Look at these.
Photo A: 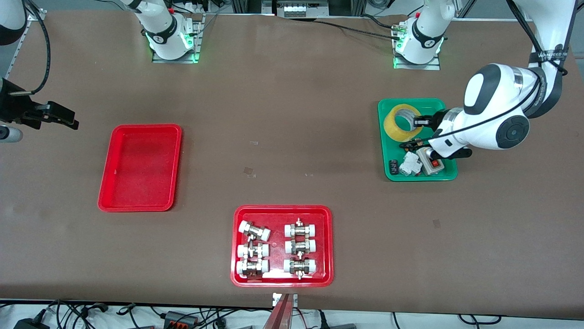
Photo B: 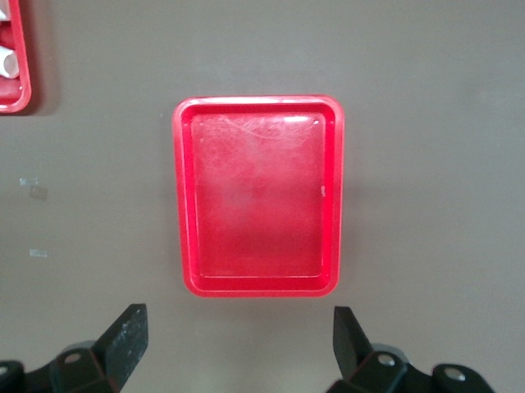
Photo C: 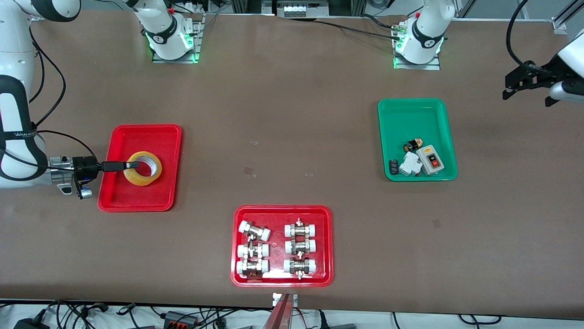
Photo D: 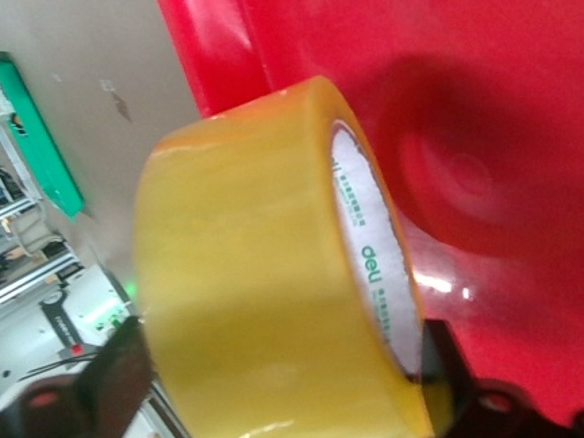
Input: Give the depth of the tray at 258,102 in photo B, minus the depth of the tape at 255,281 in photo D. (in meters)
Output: 0.376 m
